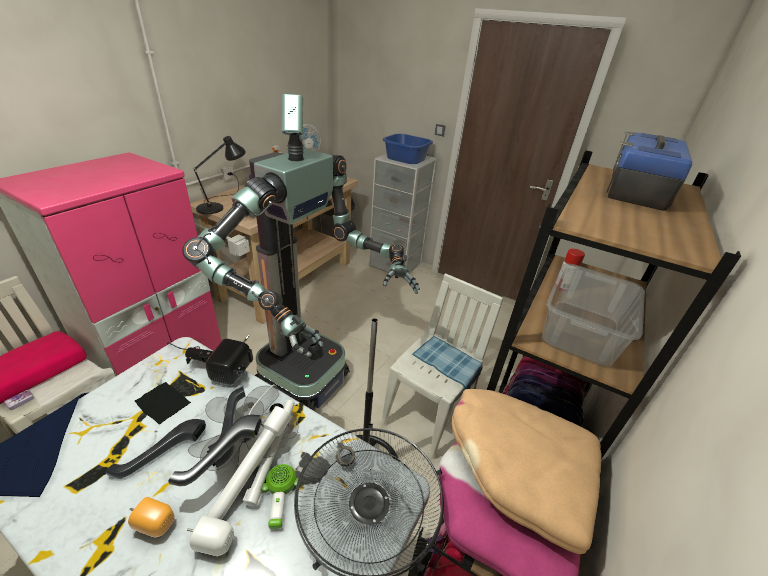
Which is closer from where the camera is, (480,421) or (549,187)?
(480,421)

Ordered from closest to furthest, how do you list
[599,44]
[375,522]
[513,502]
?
[513,502], [375,522], [599,44]

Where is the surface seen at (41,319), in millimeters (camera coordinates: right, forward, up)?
(-1720, 1928, -158)

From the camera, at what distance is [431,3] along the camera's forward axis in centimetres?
274.7

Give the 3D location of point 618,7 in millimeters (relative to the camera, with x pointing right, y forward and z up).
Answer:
(1377, 2255, 1647)

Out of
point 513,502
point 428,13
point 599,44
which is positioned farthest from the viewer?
point 428,13

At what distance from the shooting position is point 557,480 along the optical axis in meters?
1.086

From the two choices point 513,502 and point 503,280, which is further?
point 503,280

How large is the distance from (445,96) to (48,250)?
269.0 cm

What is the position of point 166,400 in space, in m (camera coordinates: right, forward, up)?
(-0.794, 1.402, -0.411)

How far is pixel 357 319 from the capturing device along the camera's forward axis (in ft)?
9.902

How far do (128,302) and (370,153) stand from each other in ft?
7.987

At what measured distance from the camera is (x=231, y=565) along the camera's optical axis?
1.001m

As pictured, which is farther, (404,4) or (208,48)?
(404,4)

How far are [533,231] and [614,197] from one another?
1793 mm

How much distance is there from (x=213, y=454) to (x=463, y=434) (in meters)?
0.755

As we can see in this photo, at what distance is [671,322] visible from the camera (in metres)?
1.249

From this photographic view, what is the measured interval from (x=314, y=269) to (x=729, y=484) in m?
2.922

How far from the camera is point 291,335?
134.0cm

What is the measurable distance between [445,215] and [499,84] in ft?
3.485

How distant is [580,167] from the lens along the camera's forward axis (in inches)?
61.83

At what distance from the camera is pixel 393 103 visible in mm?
3234

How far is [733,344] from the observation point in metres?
0.800
